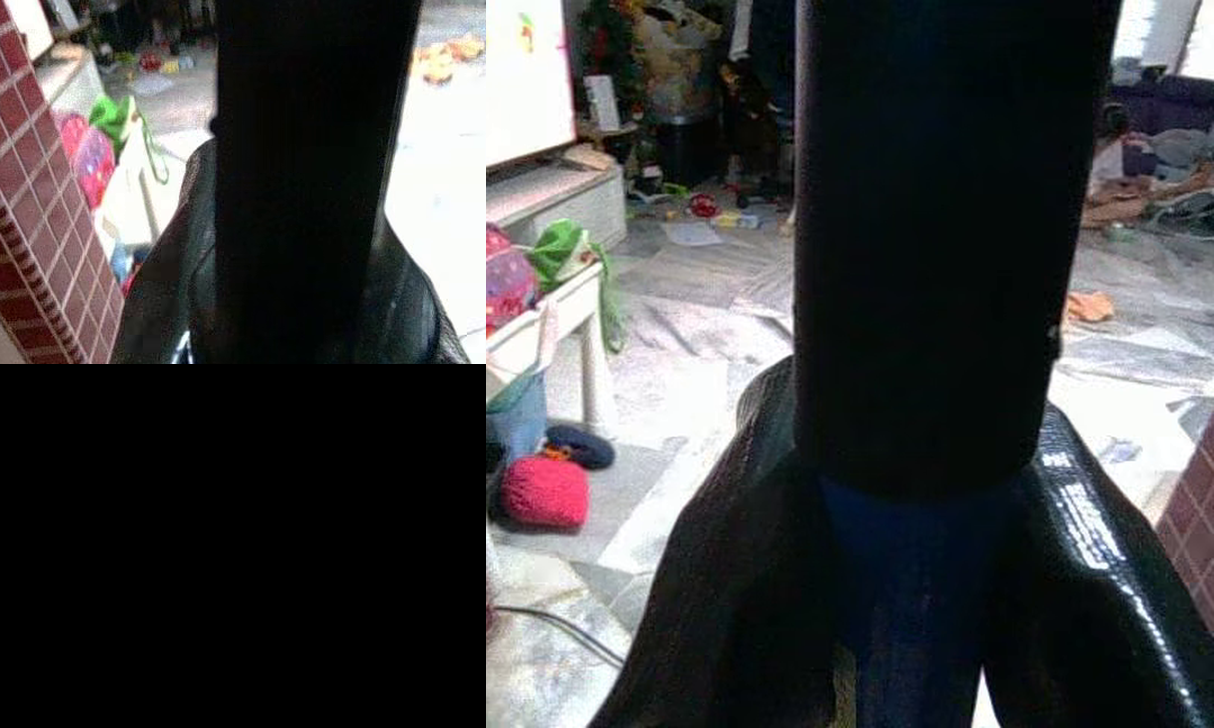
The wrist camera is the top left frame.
**From the camera's point of view, which is nearer: the surface at (x=114, y=237) or the dark vertical handle @ (x=323, y=88)?**
the dark vertical handle @ (x=323, y=88)

**the camera and the surface at (x=53, y=242) less than 20 centimetres apart?**
no

**What distance is the surface at (x=374, y=48) from the camera at (cm)? A rough figure will do. Write numbers in words.**
five centimetres

**Say how much deeper the surface at (x=482, y=268) sits than the surface at (x=36, y=159). (in cm) A rough figure will do. Write numbers in words.**
fifty-one centimetres

